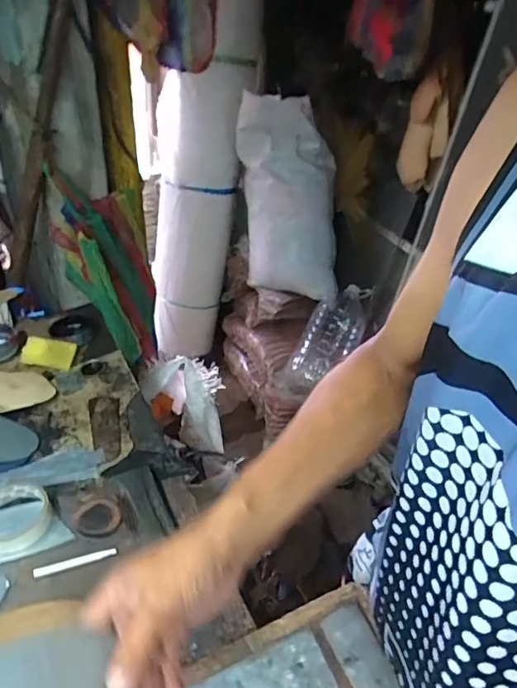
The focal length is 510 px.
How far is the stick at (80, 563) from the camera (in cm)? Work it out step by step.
Endpoints: (32, 575), (117, 550)
True size ≈ 10.1 cm
Apparent size = √((117 − 32)² + (575 − 550)²) = 89 px
Depth = focal length × true size / apparent size = 510 × 10.1 / 89 = 57.9 cm
